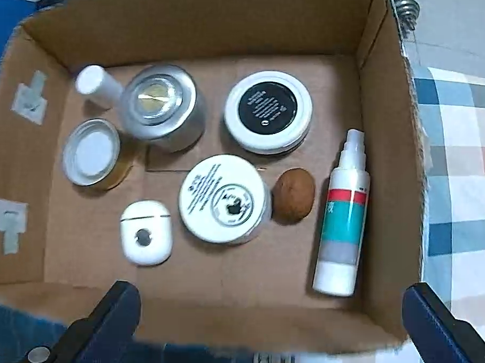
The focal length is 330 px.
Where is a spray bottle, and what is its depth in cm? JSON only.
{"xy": [343, 214], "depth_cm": 23.8}
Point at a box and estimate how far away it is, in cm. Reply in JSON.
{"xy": [214, 12], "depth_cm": 24.2}
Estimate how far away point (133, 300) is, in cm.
10.1
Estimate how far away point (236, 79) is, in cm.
29.6
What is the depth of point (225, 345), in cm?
15.5
